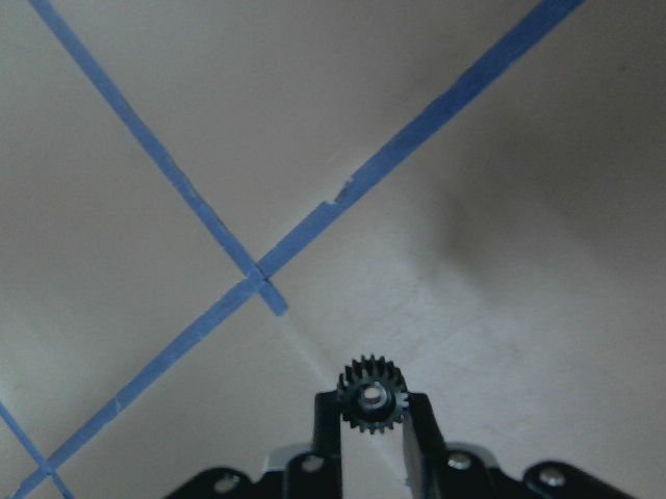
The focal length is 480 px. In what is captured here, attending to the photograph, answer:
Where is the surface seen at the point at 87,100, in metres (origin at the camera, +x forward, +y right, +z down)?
(0.253, -0.129, -0.078)

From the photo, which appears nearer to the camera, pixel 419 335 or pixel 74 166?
pixel 419 335

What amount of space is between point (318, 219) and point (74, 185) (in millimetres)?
148

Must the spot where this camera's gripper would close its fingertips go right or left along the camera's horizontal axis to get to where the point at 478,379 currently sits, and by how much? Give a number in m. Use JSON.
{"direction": "right", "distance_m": 0.051}

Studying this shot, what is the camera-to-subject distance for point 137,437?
0.298 m

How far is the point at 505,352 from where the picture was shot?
8.03 inches

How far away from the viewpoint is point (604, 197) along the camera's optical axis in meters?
0.178

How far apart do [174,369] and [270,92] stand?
16.2cm

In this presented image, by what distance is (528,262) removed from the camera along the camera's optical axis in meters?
0.193

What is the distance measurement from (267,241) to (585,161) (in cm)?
13.9

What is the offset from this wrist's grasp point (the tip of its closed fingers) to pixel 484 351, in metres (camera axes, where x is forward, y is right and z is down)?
(0.047, 0.052, -0.014)

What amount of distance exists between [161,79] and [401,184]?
0.128m

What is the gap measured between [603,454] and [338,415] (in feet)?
0.421

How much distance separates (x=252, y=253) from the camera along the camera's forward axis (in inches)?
9.36

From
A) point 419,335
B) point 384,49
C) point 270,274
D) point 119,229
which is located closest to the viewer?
point 384,49

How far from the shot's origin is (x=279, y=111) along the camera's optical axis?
21.6 cm

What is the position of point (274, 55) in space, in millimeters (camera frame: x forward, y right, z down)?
(211, -27, -85)

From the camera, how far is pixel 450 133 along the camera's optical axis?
0.192 m

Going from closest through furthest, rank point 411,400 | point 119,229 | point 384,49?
point 411,400
point 384,49
point 119,229

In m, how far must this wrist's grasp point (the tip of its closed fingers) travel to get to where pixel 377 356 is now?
0.067

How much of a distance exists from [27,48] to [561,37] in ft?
0.867

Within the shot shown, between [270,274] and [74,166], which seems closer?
[270,274]

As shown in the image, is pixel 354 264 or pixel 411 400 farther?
pixel 354 264

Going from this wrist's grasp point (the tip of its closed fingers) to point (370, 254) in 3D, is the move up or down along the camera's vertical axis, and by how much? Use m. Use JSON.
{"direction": "up", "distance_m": 0.056}

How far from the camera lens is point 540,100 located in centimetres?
17.9

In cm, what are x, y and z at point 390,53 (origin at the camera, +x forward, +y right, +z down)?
(19.4, 2.2, -7.9)

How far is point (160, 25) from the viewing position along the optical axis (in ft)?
0.747
